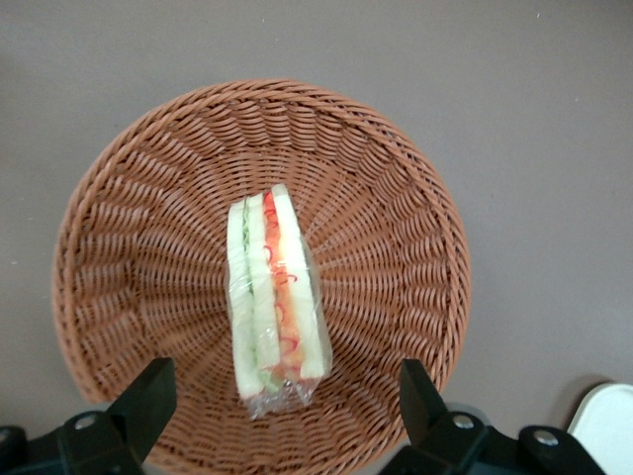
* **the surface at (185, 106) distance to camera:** 26 cm.
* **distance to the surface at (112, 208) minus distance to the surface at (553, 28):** -5 cm.
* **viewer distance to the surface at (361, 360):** 32 cm.
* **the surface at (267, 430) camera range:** 31 cm.
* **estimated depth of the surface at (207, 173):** 31 cm.
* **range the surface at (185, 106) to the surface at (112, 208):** 9 cm.
